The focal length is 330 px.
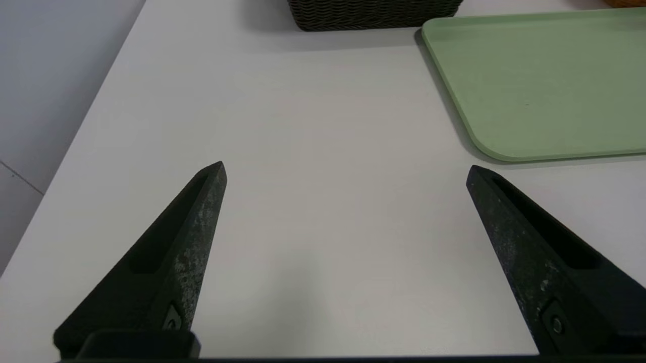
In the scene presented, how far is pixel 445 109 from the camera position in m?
0.37

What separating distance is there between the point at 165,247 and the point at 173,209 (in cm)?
1.6

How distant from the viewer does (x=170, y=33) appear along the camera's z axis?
486 millimetres

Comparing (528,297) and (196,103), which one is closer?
(528,297)

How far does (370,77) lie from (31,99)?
380mm

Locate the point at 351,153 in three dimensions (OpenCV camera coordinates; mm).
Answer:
(29, -31, 333)

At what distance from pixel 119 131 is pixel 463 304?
0.38 metres

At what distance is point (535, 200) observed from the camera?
292mm

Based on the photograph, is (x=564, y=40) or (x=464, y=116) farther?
(x=564, y=40)

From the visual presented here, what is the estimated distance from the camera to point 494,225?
0.11 metres

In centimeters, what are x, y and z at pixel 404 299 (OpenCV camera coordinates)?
(6.1, 8.7, 24.4)

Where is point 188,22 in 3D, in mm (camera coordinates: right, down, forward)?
(-209, -252, 504)

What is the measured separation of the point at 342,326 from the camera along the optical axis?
234 millimetres

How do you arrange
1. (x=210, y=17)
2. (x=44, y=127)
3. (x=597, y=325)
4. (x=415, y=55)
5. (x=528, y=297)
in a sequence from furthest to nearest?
(x=210, y=17) → (x=415, y=55) → (x=44, y=127) → (x=528, y=297) → (x=597, y=325)

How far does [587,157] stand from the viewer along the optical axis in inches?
12.55

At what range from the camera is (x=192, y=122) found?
36.6cm

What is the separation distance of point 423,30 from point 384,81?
11.9 centimetres

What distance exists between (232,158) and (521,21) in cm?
45.7

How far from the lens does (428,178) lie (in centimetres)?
31.0

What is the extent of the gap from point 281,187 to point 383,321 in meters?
0.15

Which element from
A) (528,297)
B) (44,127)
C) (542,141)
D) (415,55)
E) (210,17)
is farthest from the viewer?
(210,17)

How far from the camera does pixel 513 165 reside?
316 millimetres

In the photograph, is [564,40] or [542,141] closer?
[542,141]
